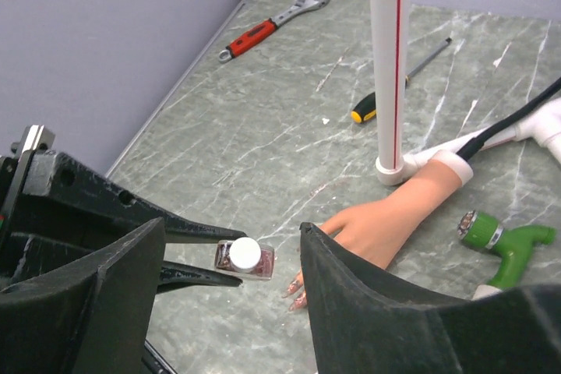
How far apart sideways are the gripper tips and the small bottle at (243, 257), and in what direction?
right: 0.6 cm
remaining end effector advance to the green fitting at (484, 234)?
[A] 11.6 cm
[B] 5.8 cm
[A] 11.6 cm
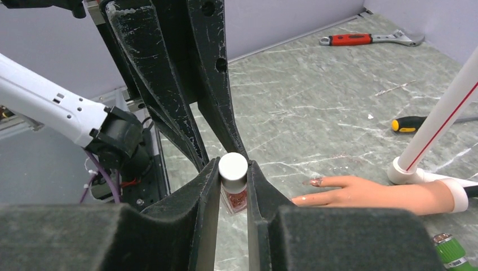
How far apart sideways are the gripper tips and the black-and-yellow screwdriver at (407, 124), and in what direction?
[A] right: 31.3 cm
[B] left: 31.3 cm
[A] right: 31.3 cm
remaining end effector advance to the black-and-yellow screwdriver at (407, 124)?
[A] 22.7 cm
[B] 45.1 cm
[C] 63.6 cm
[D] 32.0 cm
[A] 22.7 cm
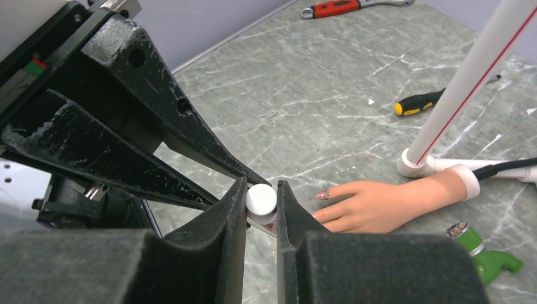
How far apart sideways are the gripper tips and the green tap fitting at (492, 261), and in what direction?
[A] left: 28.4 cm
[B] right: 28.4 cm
[B] right: 28.4 cm
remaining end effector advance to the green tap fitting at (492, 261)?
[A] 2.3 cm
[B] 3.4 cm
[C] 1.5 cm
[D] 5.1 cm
[B] 3.4 cm
